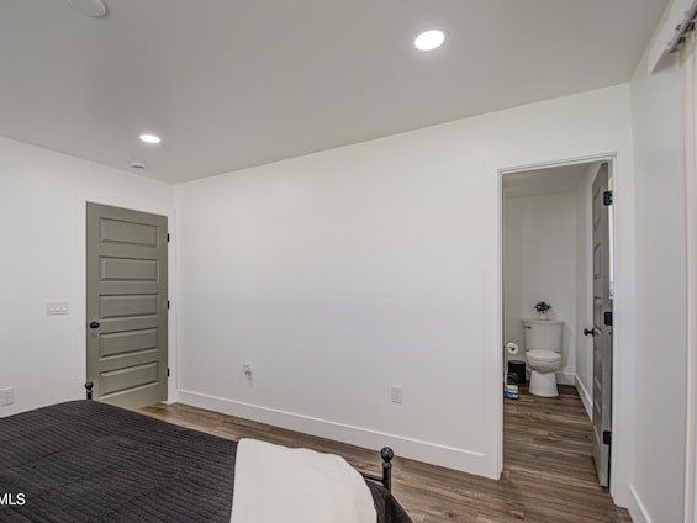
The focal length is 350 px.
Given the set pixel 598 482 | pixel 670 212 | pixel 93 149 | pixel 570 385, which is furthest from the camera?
pixel 570 385

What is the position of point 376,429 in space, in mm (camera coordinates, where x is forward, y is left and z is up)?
(2833, -220, -1342)

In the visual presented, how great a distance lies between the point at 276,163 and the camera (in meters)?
3.36

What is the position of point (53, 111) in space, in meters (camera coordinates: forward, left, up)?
(2.23, 1.94, 0.98)

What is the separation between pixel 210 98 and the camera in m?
2.14

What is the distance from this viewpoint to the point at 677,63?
149 centimetres

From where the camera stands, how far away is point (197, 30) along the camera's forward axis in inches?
60.8

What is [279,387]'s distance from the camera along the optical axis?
3.30 m

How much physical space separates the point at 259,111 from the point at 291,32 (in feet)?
2.69

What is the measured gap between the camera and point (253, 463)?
1322 millimetres

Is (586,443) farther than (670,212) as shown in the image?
Yes

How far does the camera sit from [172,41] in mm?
1605

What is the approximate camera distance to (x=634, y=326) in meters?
2.07

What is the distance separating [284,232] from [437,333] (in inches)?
64.4

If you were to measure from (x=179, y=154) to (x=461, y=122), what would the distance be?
2.37m

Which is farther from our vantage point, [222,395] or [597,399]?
[222,395]

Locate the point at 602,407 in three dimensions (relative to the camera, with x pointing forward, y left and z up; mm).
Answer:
(2288, -1583, -914)

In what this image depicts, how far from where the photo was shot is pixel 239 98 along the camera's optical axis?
7.04 feet

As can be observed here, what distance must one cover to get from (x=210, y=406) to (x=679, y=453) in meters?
3.65

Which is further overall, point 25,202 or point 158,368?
point 158,368

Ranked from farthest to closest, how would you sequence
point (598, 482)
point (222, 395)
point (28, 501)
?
point (222, 395) → point (598, 482) → point (28, 501)

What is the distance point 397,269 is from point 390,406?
107 centimetres

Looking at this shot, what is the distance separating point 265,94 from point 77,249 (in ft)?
7.79
